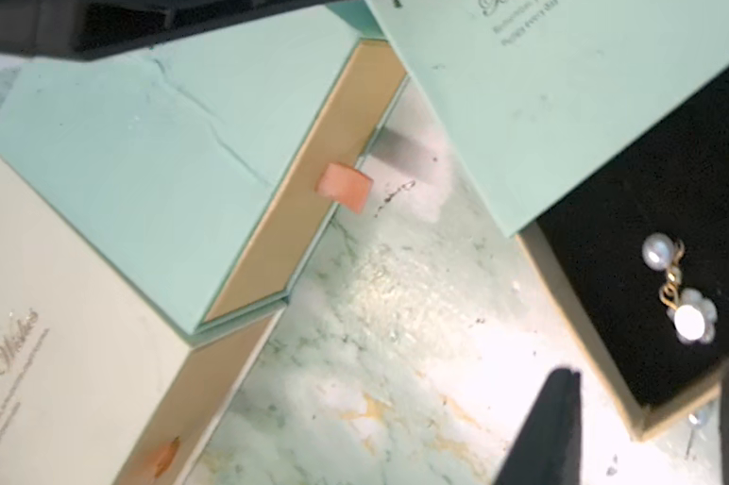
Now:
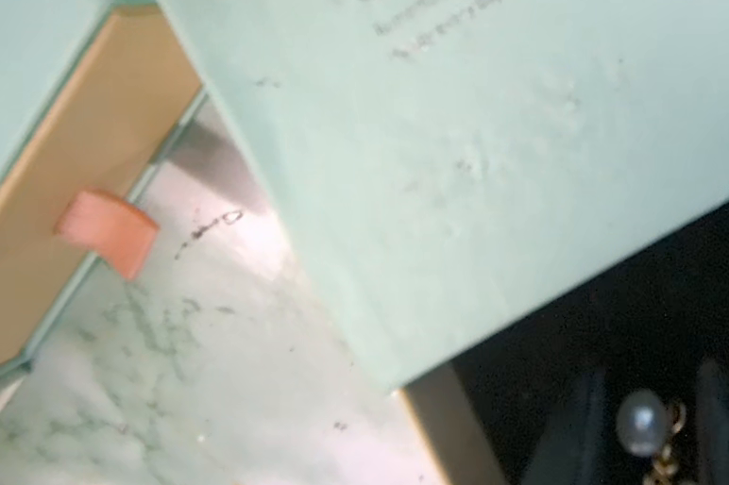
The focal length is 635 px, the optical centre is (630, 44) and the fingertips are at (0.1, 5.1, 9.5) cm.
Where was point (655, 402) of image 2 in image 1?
[666, 239]
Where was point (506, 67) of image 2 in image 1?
[562, 40]
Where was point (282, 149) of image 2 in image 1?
[449, 102]
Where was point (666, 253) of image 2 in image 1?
[662, 140]
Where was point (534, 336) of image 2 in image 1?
[588, 206]
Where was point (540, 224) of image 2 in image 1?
[588, 124]
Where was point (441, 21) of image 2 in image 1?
[527, 20]
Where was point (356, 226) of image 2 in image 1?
[487, 140]
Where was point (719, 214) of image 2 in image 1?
[686, 110]
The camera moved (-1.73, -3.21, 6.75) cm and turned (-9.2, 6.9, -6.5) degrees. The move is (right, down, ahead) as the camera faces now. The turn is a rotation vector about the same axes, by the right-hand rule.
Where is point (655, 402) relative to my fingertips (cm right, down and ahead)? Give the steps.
In image 1: (666, 239)
Lens distortion: small
With the camera's turn undone = (666, 239) rotated by (9.2, -6.9, 6.5) degrees = (574, 131)
Parallax in y = 131 - 402 = -271 px
Pixels from centre = 131 - 44 = 87 px
Depth = (focal length · move down - pixels from centre · move ahead) / parallax = (635 · (-3.21) - 87 · 6.75) / (-271) = (-2038.35 - 587.25) / (-271) = -2625.6 / (-271) = 9.7 cm
Right of the camera ≈ 0.4 cm
Down from the camera ≈ 5.1 cm
From the fingertips = (right, down, depth) - fingertips = (0.4, 5.1, 9.7) - (0.1, 5.1, 9.5) = (0.3, 0.0, 0.2) cm
Is that point where the fingertips would close? yes
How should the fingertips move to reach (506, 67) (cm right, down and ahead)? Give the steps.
In image 1: (562, 40)
Lens distortion: small
With the camera's turn undone = (562, 40) rotated by (9.2, -6.9, 6.5) degrees = (488, -76)
Parallax in y = -76 - 67 = -143 px
Pixels from centre = -76 - 44 = -120 px
Depth = (focal length · move down - pixels from centre · move ahead) / parallax = (635 · (-3.21) - (-120) · 6.75) / (-143) = (-2038.35 - (-810)) / (-143) = -1228.35 / (-143) = 8.6 cm
Right of the camera = (x - centre x) · depth / focal length = (506 - 630) · 8.6 / 635 = -1.7 cm
Down from the camera = (y - centre y) · depth / focal length = (67 - 44) · 8.6 / 635 = 0.3 cm
From the fingertips = (right, down, depth) - fingertips = (-1.7, 0.3, 8.6) - (0.1, 5.1, 9.5) = (-1.8, -4.8, -0.9) cm
Is that point where the fingertips would close? no
